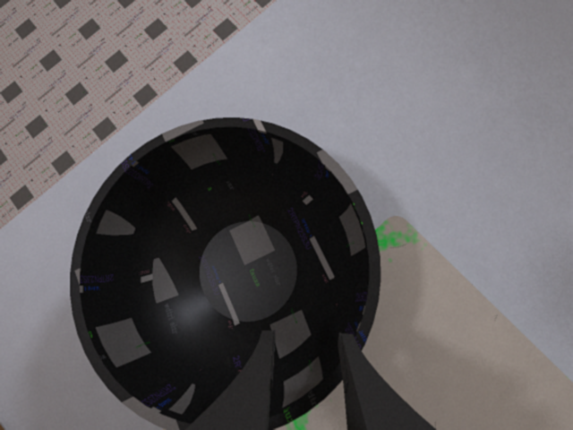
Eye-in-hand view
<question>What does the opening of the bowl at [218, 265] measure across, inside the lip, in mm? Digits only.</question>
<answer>128</answer>
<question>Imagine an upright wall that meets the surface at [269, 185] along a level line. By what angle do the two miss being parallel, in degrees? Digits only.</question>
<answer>44</answer>
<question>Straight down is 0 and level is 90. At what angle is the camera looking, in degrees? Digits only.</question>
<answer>12</answer>
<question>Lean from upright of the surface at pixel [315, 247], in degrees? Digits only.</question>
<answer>49</answer>
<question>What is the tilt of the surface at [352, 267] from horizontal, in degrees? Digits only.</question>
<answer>66</answer>
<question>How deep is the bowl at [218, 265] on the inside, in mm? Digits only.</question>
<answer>60</answer>
